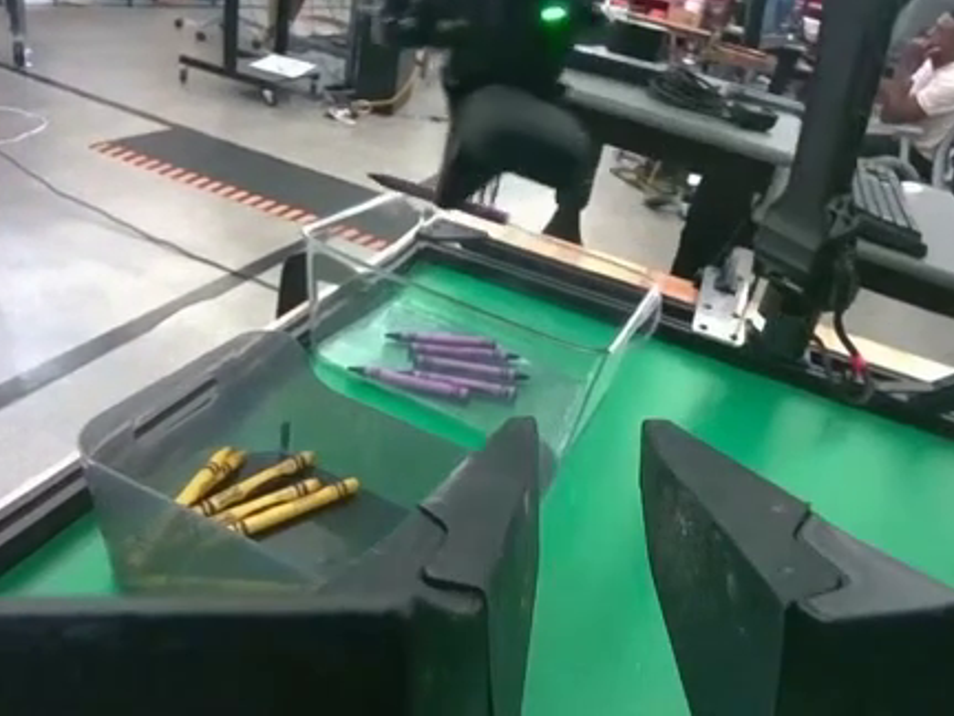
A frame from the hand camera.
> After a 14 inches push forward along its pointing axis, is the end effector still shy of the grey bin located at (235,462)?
No.
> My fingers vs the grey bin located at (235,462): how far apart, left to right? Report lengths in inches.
7.2 inches to the left.
